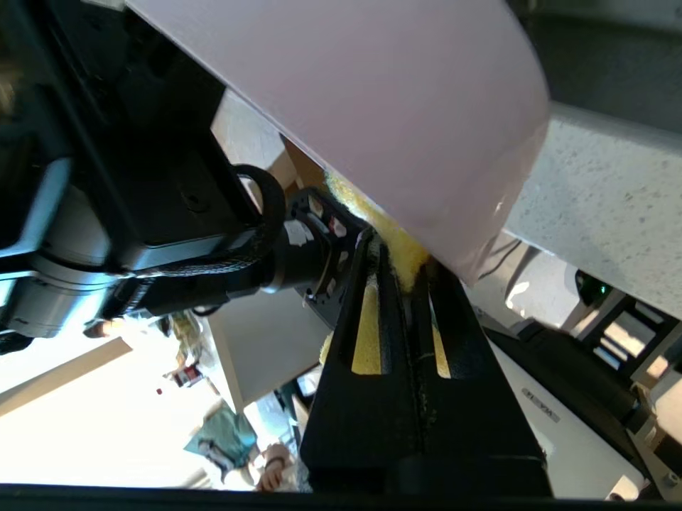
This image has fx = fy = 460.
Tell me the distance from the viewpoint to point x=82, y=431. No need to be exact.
3.3 metres
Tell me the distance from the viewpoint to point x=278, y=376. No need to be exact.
2.0 metres
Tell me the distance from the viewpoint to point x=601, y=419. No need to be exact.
0.4 metres
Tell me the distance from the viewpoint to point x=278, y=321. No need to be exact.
2.2 metres
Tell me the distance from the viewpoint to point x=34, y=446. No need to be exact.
3.2 metres
